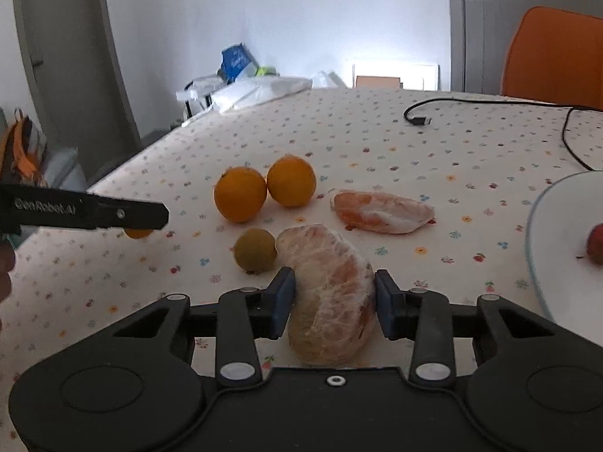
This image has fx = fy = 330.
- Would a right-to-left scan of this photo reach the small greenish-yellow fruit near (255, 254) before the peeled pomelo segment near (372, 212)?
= no
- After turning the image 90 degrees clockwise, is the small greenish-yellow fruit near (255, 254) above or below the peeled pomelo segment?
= above
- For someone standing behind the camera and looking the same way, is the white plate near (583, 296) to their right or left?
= right
